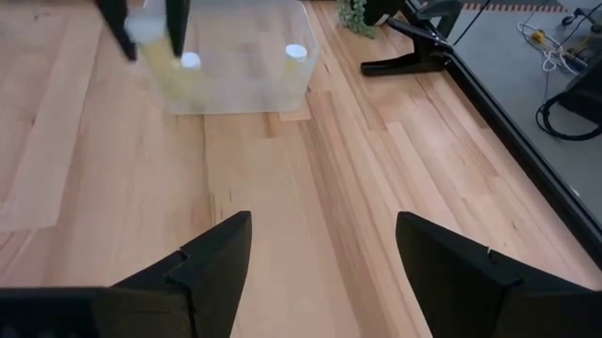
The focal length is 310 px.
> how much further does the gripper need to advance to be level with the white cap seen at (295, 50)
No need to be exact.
30 centimeters
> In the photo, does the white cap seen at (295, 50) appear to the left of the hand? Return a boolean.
true
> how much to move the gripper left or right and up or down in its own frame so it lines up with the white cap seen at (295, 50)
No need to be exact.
2 centimeters left and 6 centimeters up
